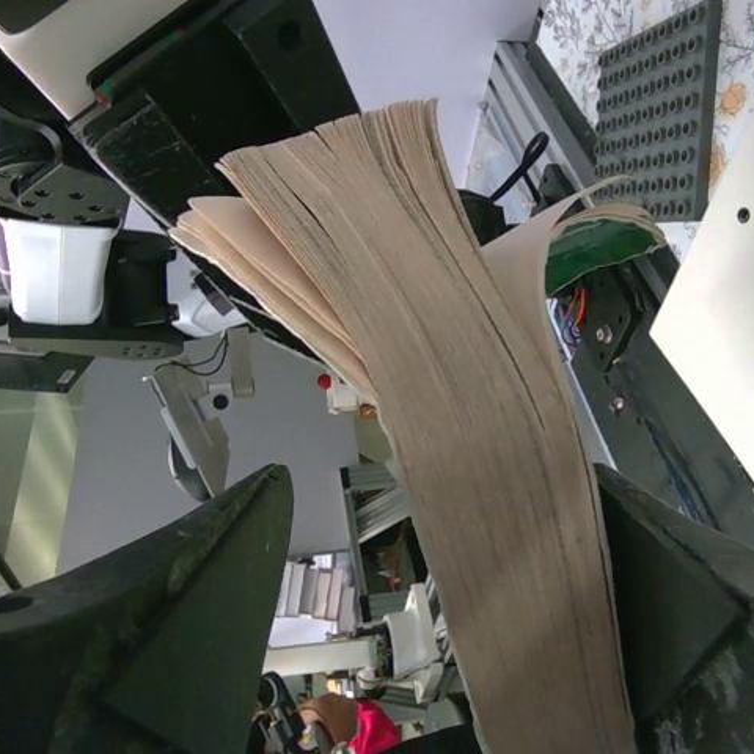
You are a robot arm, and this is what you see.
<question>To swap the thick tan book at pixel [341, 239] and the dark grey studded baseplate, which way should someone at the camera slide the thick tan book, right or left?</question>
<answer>Right</answer>
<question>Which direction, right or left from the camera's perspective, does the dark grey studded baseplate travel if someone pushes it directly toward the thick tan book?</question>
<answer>Left</answer>
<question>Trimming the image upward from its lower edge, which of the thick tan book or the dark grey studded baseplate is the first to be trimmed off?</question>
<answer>The thick tan book</answer>
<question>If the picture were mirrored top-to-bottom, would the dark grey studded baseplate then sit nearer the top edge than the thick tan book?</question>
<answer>No</answer>
